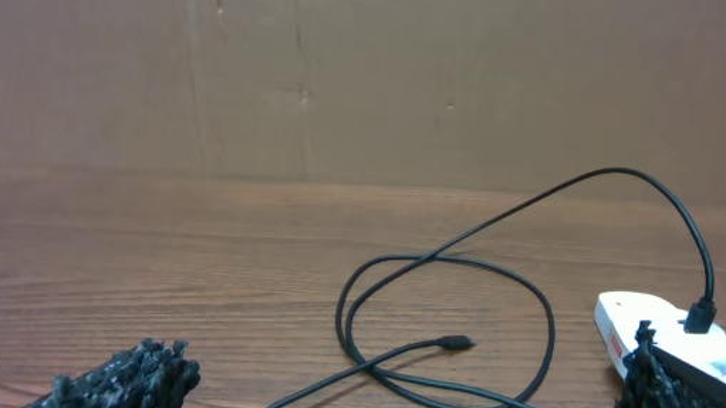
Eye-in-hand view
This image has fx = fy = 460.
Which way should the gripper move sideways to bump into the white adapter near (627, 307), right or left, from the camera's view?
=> right
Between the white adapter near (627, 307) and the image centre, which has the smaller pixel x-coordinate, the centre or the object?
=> the centre
